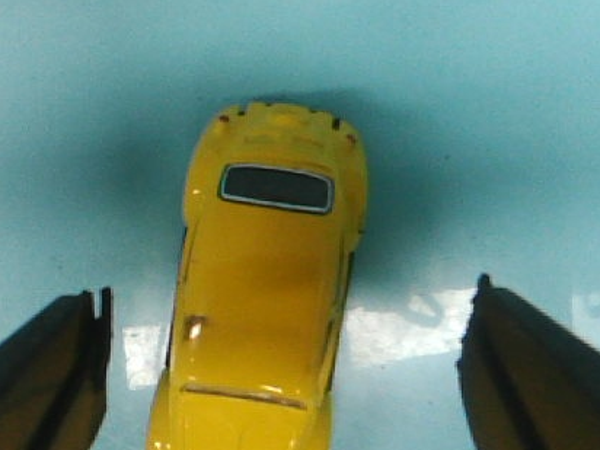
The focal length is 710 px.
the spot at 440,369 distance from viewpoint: 8.2 inches
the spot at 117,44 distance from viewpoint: 7.7 inches
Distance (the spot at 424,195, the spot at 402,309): 1.3 inches
